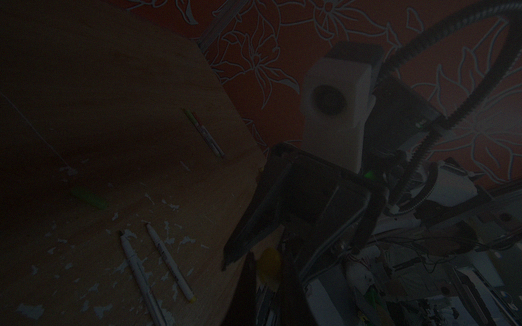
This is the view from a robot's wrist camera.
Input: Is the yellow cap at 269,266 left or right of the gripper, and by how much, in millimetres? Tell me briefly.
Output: It comes to 3 mm to the right.
